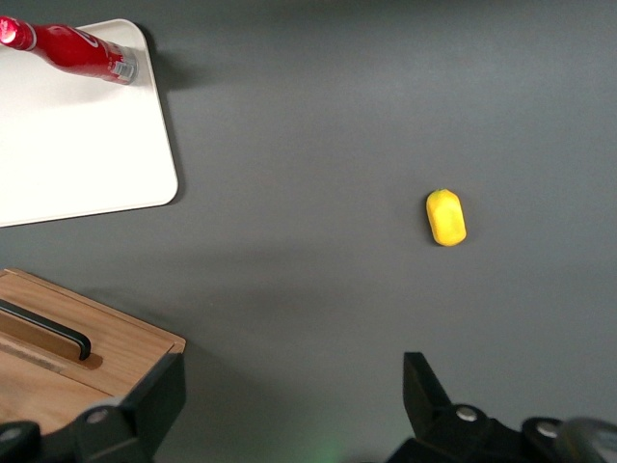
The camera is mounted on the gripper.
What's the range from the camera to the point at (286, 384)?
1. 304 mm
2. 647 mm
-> 2
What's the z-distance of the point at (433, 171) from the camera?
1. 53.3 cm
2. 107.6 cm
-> 1
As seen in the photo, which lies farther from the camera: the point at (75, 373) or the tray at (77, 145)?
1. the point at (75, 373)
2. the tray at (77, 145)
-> 2
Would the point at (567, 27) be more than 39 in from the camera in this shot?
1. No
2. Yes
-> 1
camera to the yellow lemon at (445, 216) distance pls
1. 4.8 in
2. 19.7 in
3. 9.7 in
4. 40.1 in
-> 2
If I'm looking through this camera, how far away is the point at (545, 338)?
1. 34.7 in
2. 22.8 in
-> 2
